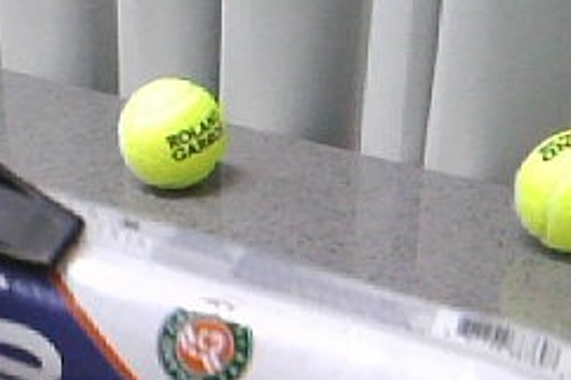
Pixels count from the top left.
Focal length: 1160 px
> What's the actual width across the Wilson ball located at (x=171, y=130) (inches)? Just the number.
2.6
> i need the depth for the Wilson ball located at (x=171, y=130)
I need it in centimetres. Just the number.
70.4
